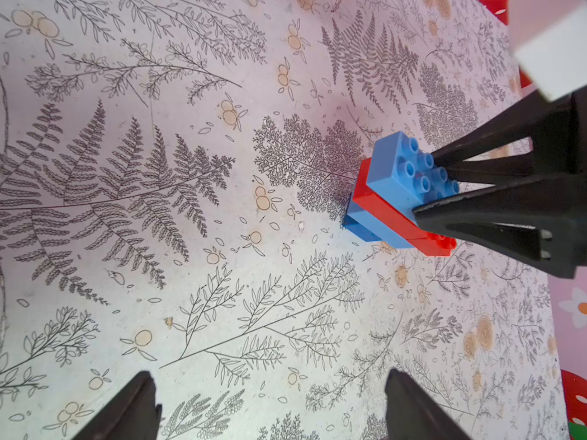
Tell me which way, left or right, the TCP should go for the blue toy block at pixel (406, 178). The answer is right.
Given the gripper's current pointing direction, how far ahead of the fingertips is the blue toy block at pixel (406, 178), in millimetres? The blue toy block at pixel (406, 178) is 98 mm ahead.
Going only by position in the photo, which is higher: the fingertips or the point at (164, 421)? The fingertips are higher in the photo.
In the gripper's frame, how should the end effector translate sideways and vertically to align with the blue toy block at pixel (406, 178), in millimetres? The sideways and vertical offset from the gripper's axis to the blue toy block at pixel (406, 178) is 74 mm right and 26 mm up.
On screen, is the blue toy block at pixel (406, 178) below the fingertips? No.
